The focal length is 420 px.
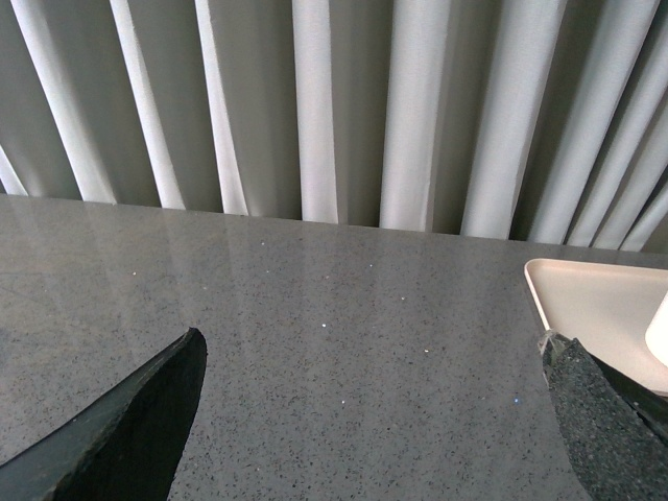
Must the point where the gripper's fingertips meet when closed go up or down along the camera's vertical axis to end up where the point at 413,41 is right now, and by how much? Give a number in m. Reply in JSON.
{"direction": "up", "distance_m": 0.291}

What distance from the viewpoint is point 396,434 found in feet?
1.16

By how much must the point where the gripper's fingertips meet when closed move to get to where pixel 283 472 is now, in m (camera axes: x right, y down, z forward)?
(-0.048, 0.148, 0.223)

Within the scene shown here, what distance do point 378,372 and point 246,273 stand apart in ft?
0.79

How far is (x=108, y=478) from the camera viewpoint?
64 mm

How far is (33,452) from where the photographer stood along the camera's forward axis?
0.203 ft

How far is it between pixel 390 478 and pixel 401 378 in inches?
4.06

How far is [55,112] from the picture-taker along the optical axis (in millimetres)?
655

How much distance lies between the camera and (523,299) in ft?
1.71

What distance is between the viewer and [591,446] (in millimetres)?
82

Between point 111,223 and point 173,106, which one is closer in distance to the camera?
point 173,106

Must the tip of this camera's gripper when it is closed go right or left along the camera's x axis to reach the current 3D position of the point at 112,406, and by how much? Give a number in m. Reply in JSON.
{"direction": "left", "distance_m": 0.047}

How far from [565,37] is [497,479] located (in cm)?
50.7

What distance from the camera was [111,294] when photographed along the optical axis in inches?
20.65

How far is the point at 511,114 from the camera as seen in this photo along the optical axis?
1.781 ft

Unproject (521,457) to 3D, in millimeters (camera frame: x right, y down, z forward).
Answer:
(154, 164, 337)

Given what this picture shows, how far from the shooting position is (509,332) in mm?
466

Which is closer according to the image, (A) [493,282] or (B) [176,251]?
(A) [493,282]

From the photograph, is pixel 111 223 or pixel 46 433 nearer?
pixel 46 433

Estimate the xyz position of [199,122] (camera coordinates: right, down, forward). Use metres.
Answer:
(-0.213, -0.213, 0.662)

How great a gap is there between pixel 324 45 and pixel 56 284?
1.530 feet

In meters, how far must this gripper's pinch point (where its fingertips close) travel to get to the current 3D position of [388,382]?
0.32

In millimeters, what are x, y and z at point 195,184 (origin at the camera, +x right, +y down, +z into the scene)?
(-238, -125, 719)

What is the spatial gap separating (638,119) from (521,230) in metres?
0.22

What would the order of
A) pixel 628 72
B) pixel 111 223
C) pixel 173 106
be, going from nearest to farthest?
1. pixel 628 72
2. pixel 173 106
3. pixel 111 223

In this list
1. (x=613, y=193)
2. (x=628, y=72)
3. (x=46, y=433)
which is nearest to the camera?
(x=46, y=433)

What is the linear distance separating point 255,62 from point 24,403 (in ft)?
1.58
